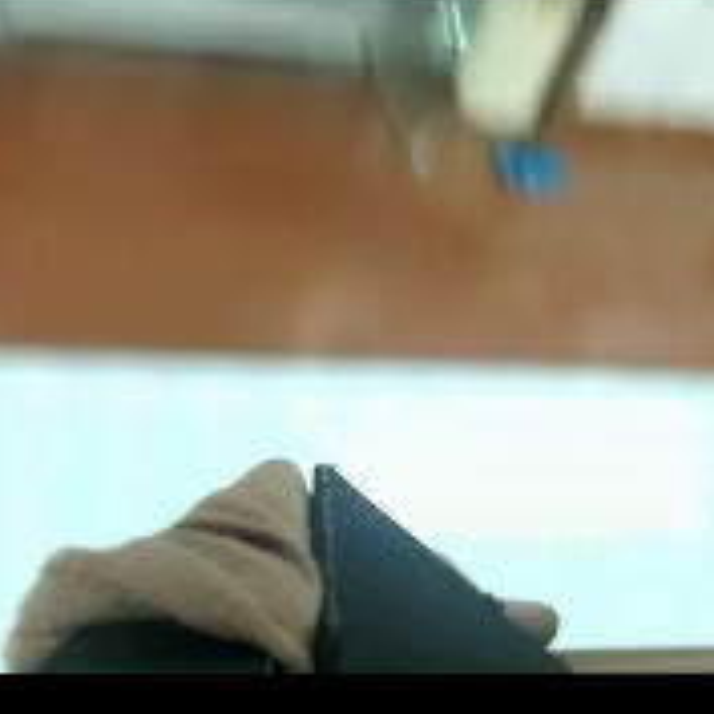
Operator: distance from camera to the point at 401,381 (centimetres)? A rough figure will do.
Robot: 90 cm
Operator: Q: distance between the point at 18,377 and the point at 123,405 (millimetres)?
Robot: 92 mm
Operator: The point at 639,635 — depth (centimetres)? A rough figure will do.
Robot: 75 cm
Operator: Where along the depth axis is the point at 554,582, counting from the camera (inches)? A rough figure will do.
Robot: 30 in
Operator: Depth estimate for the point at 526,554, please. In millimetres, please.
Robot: 782 mm
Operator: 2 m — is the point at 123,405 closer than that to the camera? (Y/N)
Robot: Y
